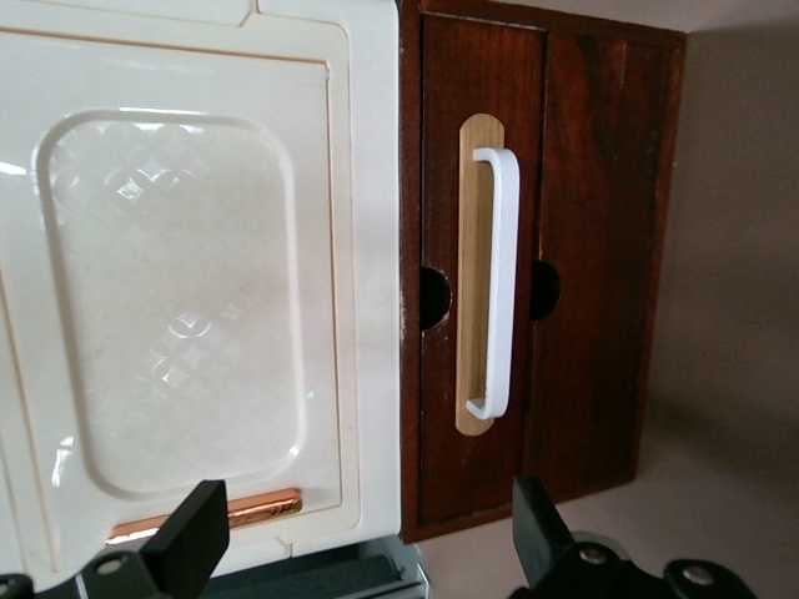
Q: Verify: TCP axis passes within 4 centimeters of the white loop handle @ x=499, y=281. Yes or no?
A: No.
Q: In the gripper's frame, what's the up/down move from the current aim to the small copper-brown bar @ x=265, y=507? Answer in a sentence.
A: That's 9.0 centimeters down, gripper frame.
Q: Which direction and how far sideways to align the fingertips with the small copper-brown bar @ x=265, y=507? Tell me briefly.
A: Maybe 7.1 centimeters to the left.
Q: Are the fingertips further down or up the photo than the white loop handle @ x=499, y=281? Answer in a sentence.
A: The fingertips are further down in the photo.
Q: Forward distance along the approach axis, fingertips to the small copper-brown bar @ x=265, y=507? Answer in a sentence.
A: The small copper-brown bar @ x=265, y=507 is 11.6 centimeters ahead.
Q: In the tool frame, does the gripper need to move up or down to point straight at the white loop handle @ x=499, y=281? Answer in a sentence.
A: It's up.
